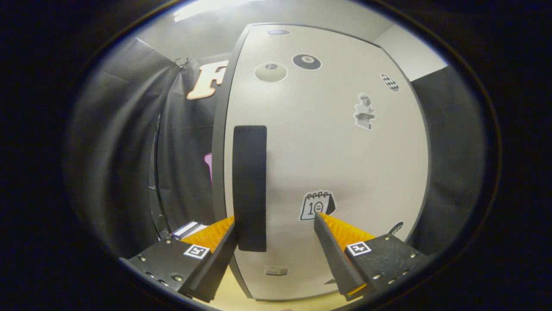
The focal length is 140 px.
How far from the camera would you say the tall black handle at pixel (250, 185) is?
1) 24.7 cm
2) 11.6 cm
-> 2
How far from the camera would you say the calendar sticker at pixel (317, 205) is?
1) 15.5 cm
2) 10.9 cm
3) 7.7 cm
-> 1
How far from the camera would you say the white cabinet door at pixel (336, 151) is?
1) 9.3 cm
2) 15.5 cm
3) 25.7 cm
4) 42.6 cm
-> 2
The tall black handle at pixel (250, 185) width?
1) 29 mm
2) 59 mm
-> 1
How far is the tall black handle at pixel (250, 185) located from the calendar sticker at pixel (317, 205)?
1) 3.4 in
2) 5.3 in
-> 1
